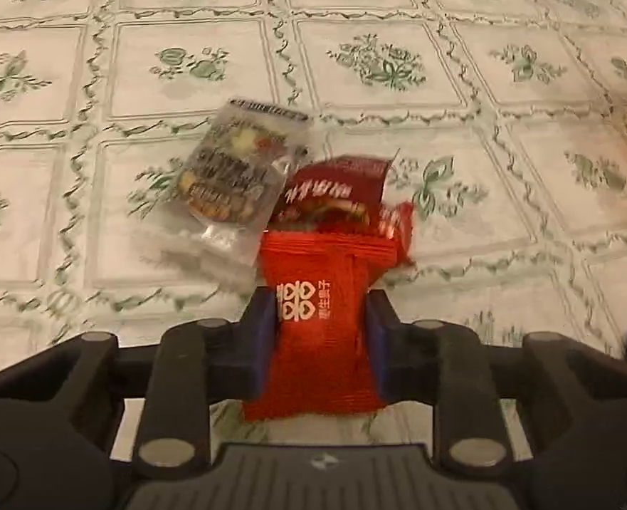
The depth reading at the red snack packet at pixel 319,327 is fourteen centimetres.
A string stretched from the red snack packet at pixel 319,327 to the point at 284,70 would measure sixteen centimetres.
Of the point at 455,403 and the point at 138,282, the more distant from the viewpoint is the point at 138,282.
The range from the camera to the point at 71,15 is twenty-seven centimetres.
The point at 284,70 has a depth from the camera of twenty-six centimetres.
